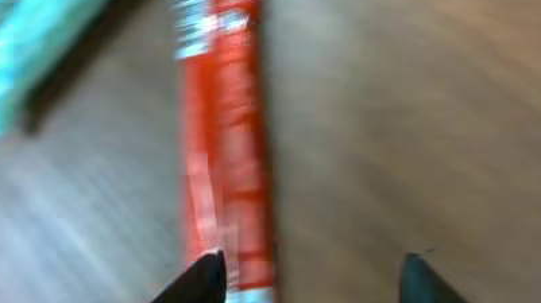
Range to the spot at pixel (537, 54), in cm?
14.0 centimeters

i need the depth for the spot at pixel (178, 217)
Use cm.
16.8 centimeters

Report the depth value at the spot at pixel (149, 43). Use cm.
17.9 centimeters

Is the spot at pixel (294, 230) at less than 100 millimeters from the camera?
No

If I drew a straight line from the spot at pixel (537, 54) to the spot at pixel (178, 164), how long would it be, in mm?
135 millimeters

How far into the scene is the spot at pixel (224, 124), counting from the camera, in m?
0.156 meters

